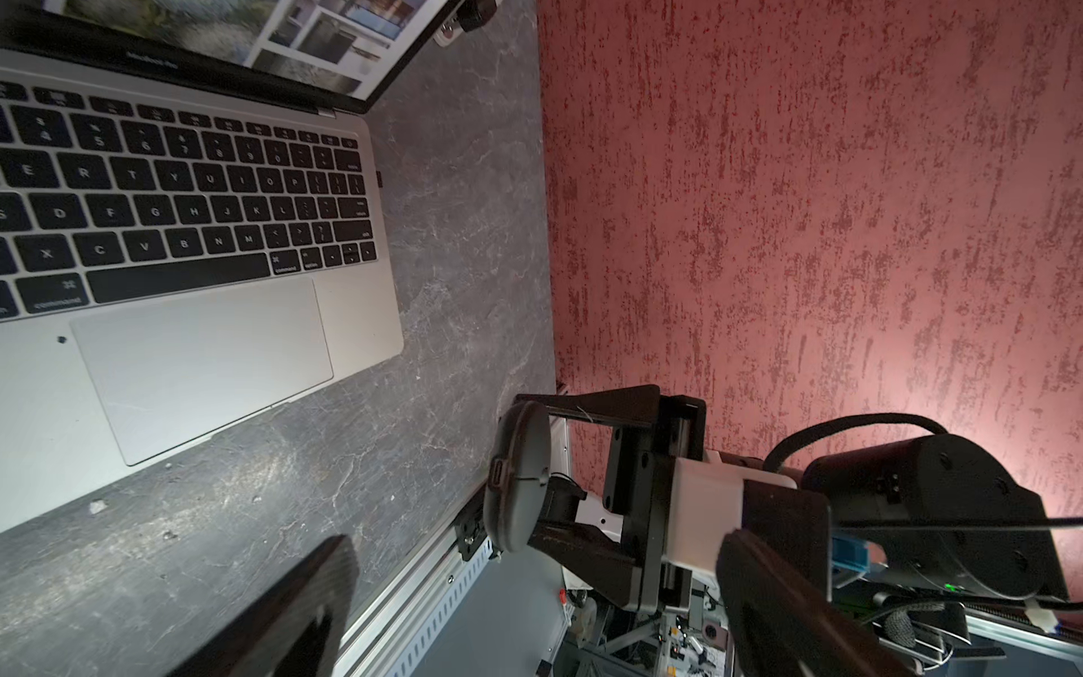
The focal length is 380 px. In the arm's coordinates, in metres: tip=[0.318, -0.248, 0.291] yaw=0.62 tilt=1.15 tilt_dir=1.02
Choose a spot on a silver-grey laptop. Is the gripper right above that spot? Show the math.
Silver-grey laptop: at (197, 290)
Going straight down, the gripper lands at: (105, 411)
Gap right in the picture ~ 0.047 m
Gap up in the picture ~ 0.064 m
Picture right, in the arm's axes = (cos(yaw), sin(yaw)) = (cos(0.62), sin(0.62)) = (0.814, 0.581)
Picture up, in the arm's axes = (-sin(yaw), cos(yaw)) = (-0.581, 0.814)
Move = gap right * picture right + gap up * picture up = 0.047 * (0.814, 0.581) + 0.064 * (-0.581, 0.814) = (0.001, 0.079) m
New position = tip + move = (0.318, -0.248) + (0.001, 0.079) = (0.319, -0.169) m
Length of the move = sqrt(0.001**2 + 0.079**2) = 0.079 m
Lined up (within 0.02 m)? 0.079 >= 0.02, so no
